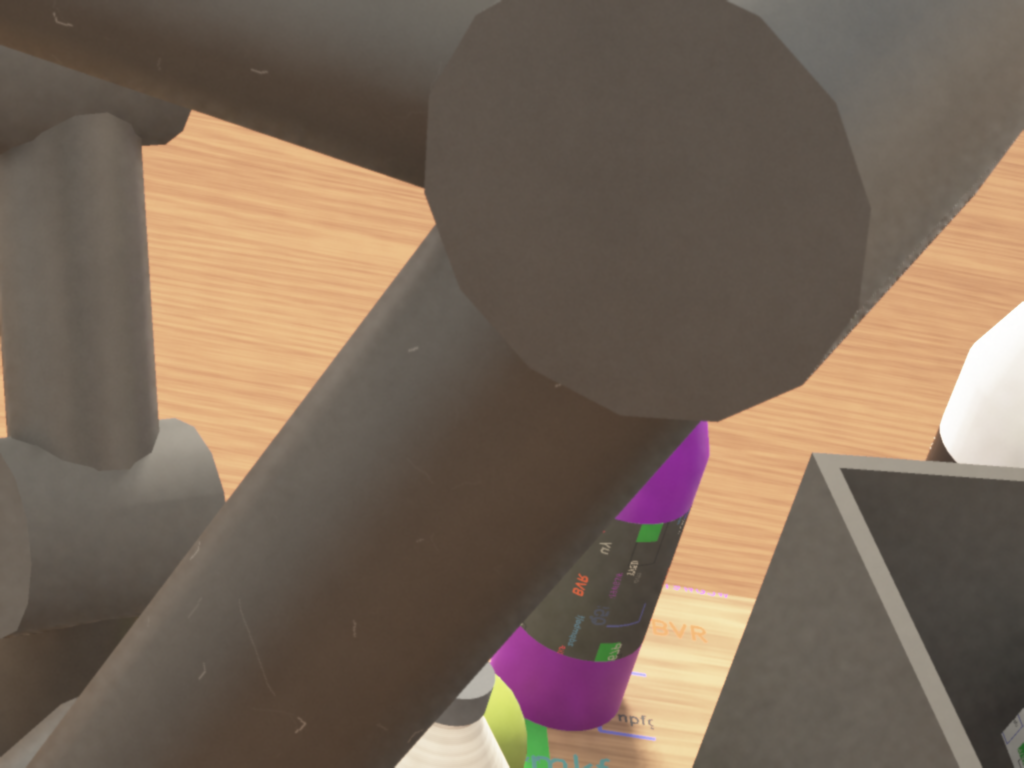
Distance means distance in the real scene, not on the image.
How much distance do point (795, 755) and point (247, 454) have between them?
5.076 ft

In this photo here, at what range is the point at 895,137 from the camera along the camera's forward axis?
64.3 cm

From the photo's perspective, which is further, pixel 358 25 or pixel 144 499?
pixel 144 499

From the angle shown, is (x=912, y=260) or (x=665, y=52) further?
(x=912, y=260)

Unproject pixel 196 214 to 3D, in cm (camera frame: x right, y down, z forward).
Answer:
(-29.9, -16.1, 294.9)

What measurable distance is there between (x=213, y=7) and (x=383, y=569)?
0.14 meters

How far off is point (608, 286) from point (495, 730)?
586 mm

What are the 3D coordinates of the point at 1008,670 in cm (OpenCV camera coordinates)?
(19.8, 11.4, 123.7)

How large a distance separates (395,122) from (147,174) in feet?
7.59

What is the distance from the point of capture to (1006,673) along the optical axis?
1238 mm

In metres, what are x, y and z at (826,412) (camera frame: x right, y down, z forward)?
(0.298, 0.027, 2.945)

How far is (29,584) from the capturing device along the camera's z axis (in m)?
1.09

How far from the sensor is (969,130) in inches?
26.86

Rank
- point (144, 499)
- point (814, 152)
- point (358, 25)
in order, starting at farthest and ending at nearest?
point (144, 499)
point (358, 25)
point (814, 152)

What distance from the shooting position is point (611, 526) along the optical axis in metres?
1.27

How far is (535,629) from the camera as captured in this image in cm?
131.6

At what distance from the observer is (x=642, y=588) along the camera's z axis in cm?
129.9

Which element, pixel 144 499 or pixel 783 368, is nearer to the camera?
pixel 783 368

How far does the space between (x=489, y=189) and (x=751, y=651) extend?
0.56 metres

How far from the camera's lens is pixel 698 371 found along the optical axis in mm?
663

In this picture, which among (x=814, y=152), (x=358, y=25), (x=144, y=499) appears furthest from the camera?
(x=144, y=499)

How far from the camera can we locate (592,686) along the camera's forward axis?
4.346 feet

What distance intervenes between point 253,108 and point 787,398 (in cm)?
225.1
